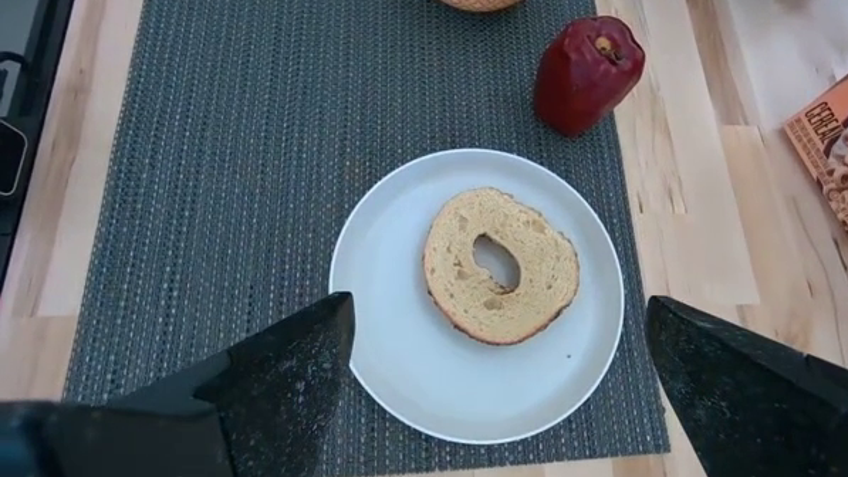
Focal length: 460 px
> To centre the cereal box at (847,132) in the frame, would a right or left pan of the camera help?
Right
> With sorted(objs, key=lambda o: -o.x), would the cereal box at (847,132) appear after or before a detection at the image's centre column?
Before
